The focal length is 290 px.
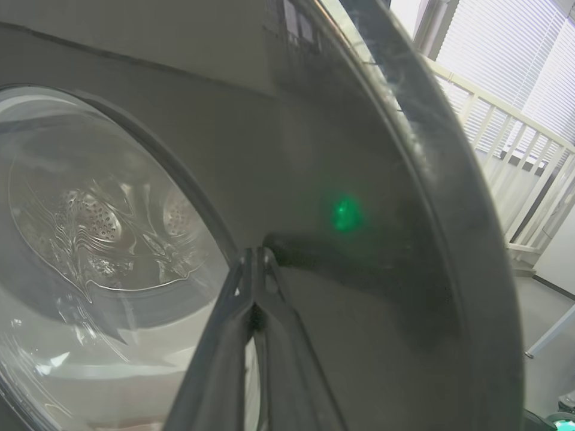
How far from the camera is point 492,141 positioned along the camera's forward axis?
1911mm

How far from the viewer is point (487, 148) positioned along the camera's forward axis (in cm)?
192.8

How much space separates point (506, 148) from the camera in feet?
6.545

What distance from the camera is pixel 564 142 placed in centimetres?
211.1

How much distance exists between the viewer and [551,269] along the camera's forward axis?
2339 millimetres

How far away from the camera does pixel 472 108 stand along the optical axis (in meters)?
1.687

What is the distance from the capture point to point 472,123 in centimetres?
175.0

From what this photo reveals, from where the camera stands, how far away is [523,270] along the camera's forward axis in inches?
94.20

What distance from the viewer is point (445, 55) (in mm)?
1476
